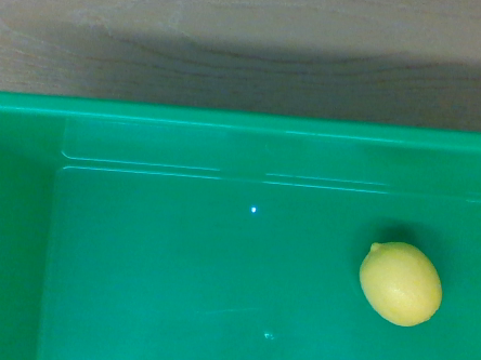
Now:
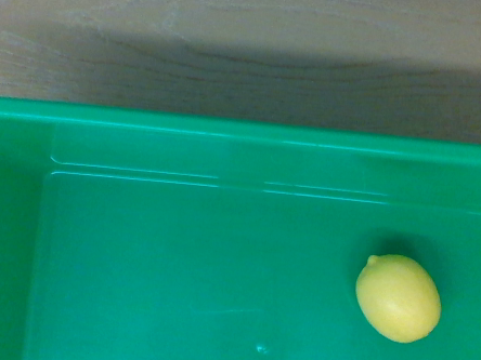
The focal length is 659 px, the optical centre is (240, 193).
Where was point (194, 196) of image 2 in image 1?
[201, 188]
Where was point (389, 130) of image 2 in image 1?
[389, 122]
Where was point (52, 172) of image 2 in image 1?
[63, 167]
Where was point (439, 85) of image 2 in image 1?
[437, 78]
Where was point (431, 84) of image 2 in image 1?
[430, 77]
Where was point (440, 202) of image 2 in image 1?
[440, 191]
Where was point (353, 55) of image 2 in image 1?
[353, 50]
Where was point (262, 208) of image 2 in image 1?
[267, 199]
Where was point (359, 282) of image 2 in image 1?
[362, 268]
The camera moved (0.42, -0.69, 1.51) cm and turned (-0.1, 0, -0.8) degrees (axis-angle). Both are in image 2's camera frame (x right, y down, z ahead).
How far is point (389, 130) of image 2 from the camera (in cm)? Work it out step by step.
Same point in image 1: (389, 122)
Lens distortion: small
With the camera's turn undone = (389, 122) rotated by (0.1, 0, 0.8) degrees = (390, 123)
Disparity in y = 123 − 130 = -7 px, too small to triangulate
Depth by eye ≈ 49.9 cm
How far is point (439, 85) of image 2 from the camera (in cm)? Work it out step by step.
Same point in image 1: (437, 78)
Lens distortion: small
With the camera's turn undone = (437, 78) rotated by (0.1, 0, 0.8) degrees = (439, 80)
Disparity in y = 80 − 85 = -5 px, too small to triangulate
Depth by eye ≈ 50.0 cm
